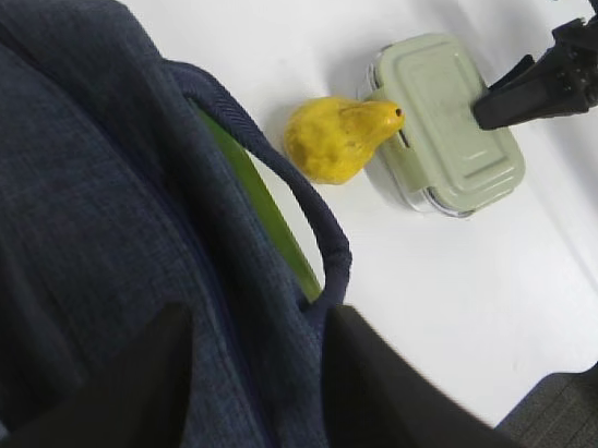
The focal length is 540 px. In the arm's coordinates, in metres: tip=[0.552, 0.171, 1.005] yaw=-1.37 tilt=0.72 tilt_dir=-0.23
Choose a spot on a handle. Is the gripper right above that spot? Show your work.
Handle: pixel (196, 83)
Spot straight below the gripper: (117, 332)
Gap right in the image: about 0.002 m
Gap up in the image: about 0.097 m
Image right, in the arm's axes = (cos(yaw), sin(yaw)) = (cos(-1.37), sin(-1.37)) = (0.199, -0.980)
Image up, in the arm's axes = (-sin(yaw), cos(yaw)) = (0.980, 0.199)
Move = gap right * image right + gap up * image up = 0.002 * (0.199, -0.980) + 0.097 * (0.980, 0.199) = (0.095, 0.017) m
Goal = tip + move = (0.552, 0.171) + (0.095, 0.017) = (0.647, 0.188) m
Length of the move = sqrt(0.095^2 + 0.017^2) = 0.097 m
Lined up (within 0.02 m)? 0.097 >= 0.02, so no
